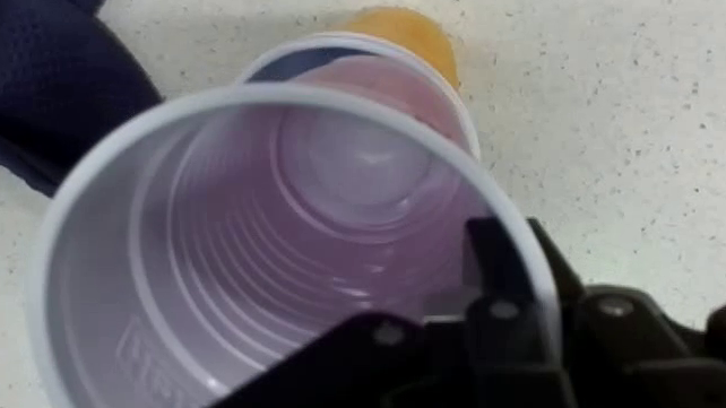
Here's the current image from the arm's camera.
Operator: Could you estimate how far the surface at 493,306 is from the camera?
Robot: That's 12.8 cm.
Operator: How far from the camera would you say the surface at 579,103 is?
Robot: I'd estimate 38.7 cm.
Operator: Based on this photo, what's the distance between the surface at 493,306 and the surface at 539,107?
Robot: Roughly 27.8 cm.
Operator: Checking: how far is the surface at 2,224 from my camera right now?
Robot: That's 47.9 cm.
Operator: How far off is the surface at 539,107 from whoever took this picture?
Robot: It's 39.2 cm away.
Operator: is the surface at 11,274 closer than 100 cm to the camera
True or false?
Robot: True
